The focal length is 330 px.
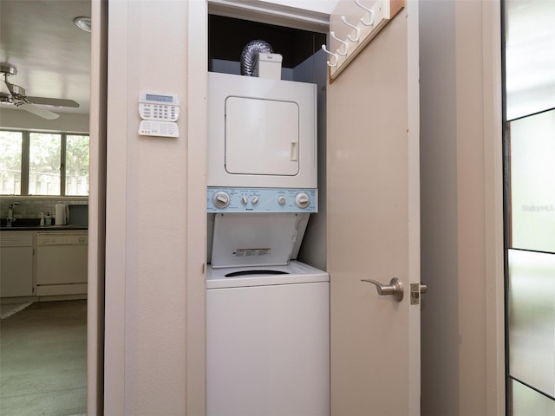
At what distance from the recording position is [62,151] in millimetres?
5109

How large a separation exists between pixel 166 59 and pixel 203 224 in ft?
2.33

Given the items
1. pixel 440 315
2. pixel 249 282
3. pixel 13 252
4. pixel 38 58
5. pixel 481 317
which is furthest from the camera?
pixel 13 252

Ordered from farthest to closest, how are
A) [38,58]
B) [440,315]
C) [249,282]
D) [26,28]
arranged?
[38,58]
[26,28]
[249,282]
[440,315]

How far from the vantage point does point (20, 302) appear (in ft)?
14.6

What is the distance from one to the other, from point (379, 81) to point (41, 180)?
218 inches

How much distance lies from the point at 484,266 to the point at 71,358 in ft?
10.5

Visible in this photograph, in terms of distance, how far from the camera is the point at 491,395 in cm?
103

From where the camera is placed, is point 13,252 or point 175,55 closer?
point 175,55

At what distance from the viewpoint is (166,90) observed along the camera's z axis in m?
1.39

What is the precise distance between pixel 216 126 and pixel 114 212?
683mm

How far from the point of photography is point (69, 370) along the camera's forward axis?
2.62 metres

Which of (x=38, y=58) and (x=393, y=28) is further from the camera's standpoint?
(x=38, y=58)

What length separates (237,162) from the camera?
1749 mm

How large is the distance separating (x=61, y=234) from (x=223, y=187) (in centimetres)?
385

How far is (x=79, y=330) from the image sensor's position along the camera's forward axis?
3504 mm

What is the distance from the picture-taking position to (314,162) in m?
1.87

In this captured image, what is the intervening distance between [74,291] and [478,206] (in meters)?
5.10

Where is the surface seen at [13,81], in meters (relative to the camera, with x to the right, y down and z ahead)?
(-3.19, -1.53, 4.00)

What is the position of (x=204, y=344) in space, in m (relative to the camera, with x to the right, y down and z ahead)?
(-0.31, 0.58, 1.41)

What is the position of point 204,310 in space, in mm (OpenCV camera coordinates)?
(-312, 438, 1412)

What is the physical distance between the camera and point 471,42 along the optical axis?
1112 millimetres

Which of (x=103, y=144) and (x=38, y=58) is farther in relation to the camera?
(x=38, y=58)
